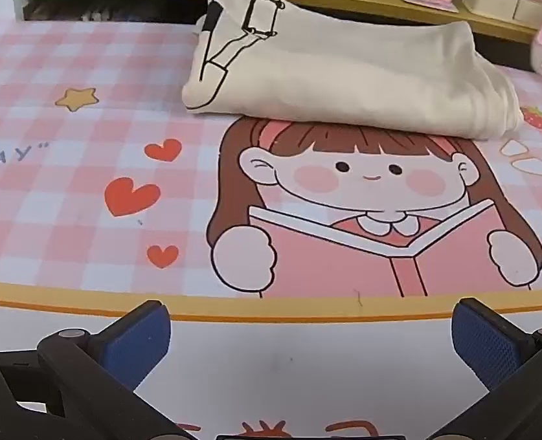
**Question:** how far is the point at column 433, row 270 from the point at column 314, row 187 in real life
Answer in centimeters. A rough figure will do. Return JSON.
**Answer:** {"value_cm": 9}

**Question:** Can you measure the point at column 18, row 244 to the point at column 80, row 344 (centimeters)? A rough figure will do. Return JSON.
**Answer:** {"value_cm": 17}

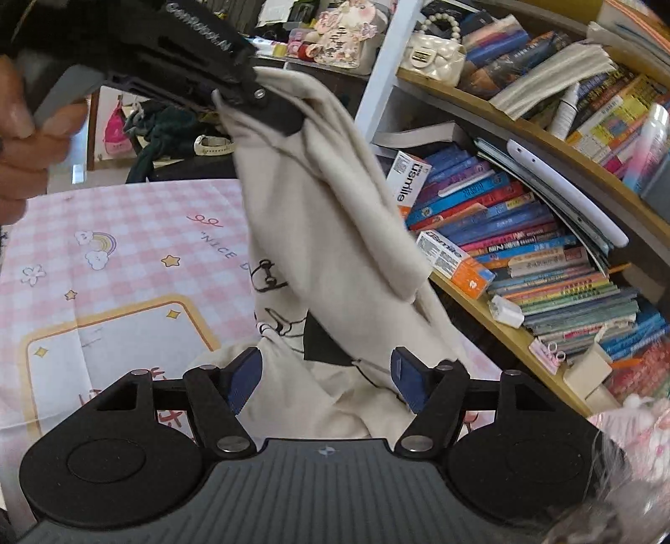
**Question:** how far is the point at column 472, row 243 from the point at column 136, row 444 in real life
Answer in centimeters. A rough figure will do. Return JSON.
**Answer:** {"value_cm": 55}

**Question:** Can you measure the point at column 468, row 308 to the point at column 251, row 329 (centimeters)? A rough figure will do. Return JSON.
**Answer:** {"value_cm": 33}

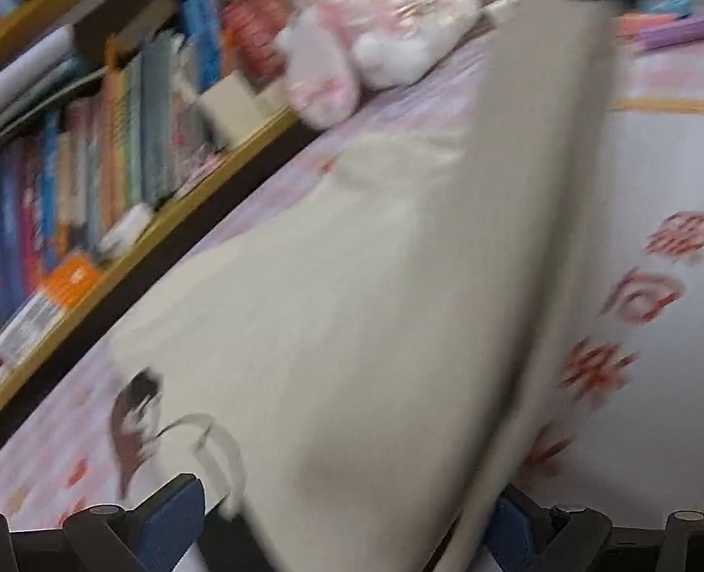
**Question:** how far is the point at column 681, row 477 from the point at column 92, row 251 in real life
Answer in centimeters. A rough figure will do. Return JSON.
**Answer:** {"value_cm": 61}

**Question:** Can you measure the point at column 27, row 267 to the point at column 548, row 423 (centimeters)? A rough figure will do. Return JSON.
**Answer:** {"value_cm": 59}

